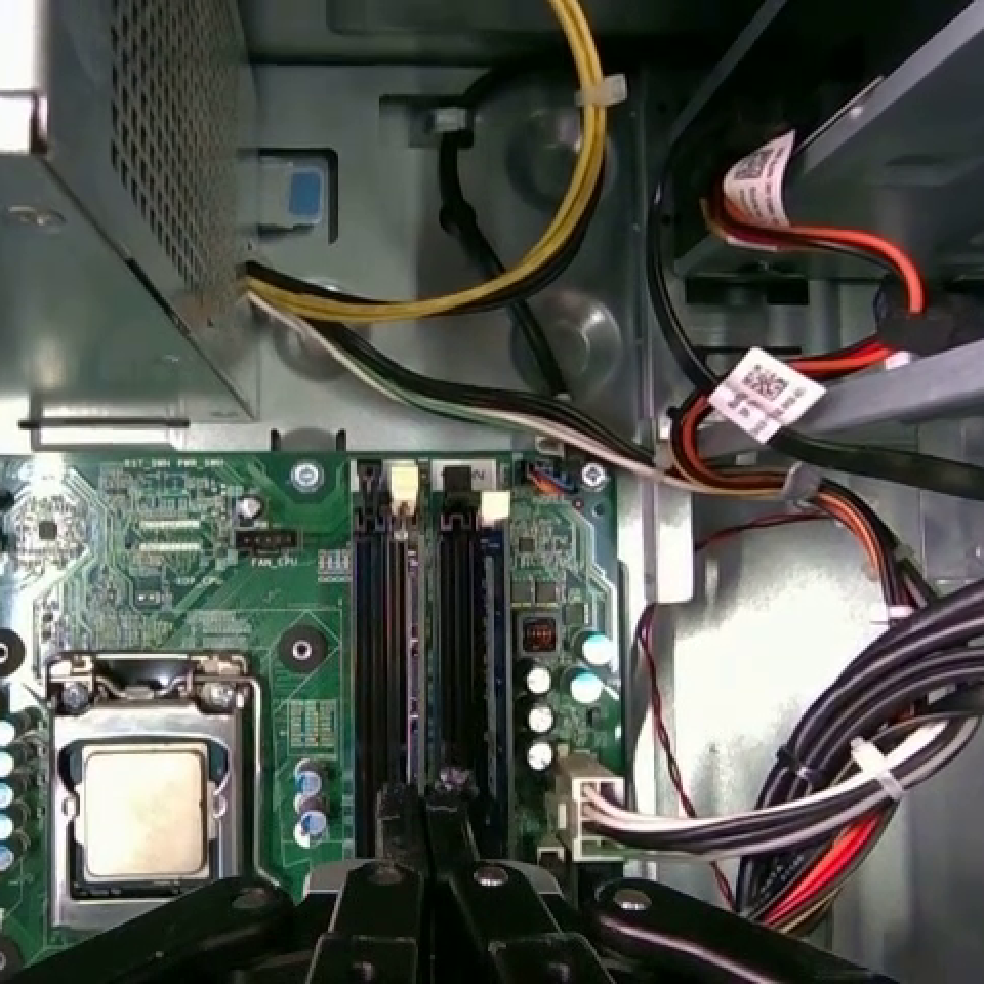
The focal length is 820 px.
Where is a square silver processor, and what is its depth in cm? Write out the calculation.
Pixel: (140, 825)
Endpoints: (142, 745), (142, 880)
Size in pixels = 880 - 745 = 135 px
Actual size ≈ 3.3 cm
Depth = focal length * actual size / size in pixels = 820 * 3.3 / 135 = 20.0 cm
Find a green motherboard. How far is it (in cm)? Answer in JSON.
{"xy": [39, 695], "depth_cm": 20.2}
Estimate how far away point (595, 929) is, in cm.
9.4
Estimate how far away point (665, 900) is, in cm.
9.7
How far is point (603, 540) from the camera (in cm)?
21.0
